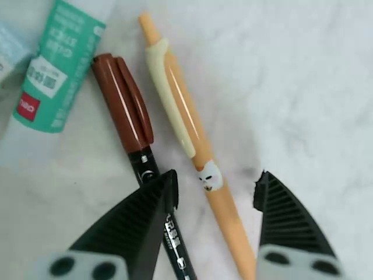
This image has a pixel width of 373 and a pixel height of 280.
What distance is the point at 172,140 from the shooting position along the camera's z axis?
0.423 ft

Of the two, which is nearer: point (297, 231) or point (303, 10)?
point (297, 231)

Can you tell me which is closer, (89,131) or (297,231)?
(297,231)

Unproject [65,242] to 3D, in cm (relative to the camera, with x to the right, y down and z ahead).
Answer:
(-6.9, 5.6, 14.4)

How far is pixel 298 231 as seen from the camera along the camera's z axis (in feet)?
0.292

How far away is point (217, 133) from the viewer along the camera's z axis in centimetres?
12.7

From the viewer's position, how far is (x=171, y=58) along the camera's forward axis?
11.5 cm

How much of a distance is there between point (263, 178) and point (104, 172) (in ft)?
0.256

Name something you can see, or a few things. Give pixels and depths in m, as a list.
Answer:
- orange pen (186, 128): 0.122 m
- brown marker (126, 111): 0.114 m
- green glue stick (58, 75): 0.102 m

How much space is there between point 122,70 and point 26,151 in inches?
2.08

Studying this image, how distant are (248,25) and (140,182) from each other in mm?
86

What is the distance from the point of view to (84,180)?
13.4 centimetres

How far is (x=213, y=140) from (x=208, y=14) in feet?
0.183

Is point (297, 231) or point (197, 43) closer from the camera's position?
point (297, 231)

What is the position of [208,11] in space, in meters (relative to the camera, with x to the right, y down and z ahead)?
(0.007, -0.055, 0.113)

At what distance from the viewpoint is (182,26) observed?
0.114m

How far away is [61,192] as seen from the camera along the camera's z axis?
13.5cm

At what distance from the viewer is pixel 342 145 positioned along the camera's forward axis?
0.418 ft
